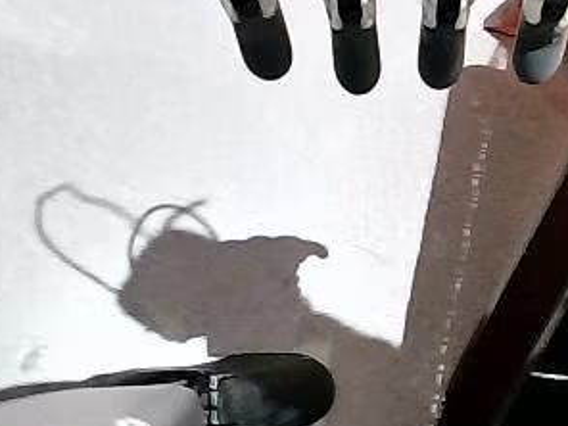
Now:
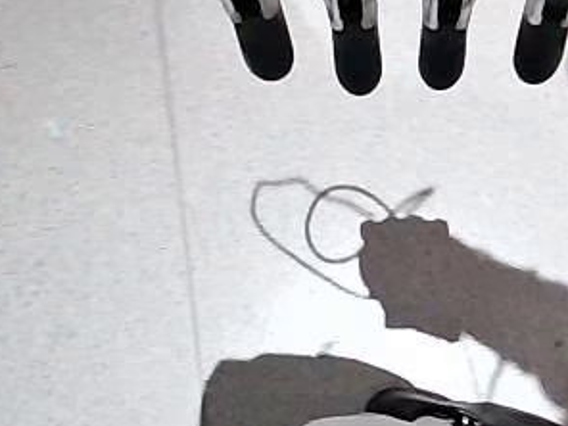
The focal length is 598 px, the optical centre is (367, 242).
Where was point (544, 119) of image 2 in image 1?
[218, 70]
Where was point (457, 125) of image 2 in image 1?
[128, 89]
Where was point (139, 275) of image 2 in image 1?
out of view
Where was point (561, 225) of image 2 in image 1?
[259, 169]
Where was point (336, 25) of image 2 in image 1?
on the gripper
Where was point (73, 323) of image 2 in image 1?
out of view
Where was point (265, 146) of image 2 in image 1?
out of view
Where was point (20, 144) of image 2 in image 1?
out of view
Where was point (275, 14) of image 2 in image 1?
on the gripper
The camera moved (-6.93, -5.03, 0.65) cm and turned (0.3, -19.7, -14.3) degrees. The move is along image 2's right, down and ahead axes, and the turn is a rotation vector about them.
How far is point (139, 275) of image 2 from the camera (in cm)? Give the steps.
In image 1: out of view, so can't triangulate
Depth ≈ 56.0 cm
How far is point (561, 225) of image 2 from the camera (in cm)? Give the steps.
In image 1: (259, 169)
Lens distortion: small
With the camera's turn undone = (259, 169) rotated by (-0.3, 19.7, 14.3) degrees = (486, 173)
Shift in x = 486 − 561 = -75 px
Pixels from centre = 486 − 367 = 119 px
Depth = (focal length × move right − pixels from centre × move ahead) ÷ shift = (598 × (-6.93) − 119 × 0.65) ÷ (-75) = (-4144.14 − 77.35) ÷ (-75) = -4221.49 ÷ (-75) = 56.3 cm
